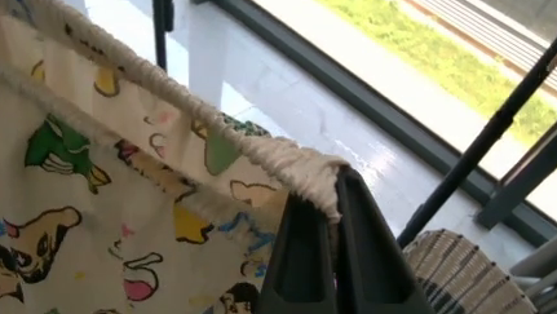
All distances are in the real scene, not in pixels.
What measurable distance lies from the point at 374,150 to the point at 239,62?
23.70 inches

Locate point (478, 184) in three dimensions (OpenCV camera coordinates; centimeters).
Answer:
(66.3, 9.0, 135.2)

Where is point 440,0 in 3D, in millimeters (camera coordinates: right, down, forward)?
(468, -451, 1219)

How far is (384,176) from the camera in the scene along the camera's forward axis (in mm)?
1353

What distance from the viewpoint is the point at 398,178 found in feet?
4.447

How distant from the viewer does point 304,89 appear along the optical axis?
1552 mm

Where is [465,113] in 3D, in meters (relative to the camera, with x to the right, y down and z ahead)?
(0.587, -0.136, 1.297)

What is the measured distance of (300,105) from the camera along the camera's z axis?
4.925ft

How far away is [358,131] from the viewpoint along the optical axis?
146.5 cm

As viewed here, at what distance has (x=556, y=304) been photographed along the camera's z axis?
105.3 cm

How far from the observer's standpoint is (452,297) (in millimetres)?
899

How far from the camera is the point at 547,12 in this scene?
1.042 m

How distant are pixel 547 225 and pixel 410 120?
1.843ft

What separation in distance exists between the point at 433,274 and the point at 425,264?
31 millimetres

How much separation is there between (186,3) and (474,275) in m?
1.531

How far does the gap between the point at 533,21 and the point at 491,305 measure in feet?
2.399

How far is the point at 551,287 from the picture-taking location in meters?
1.054

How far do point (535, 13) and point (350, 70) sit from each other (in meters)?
0.628
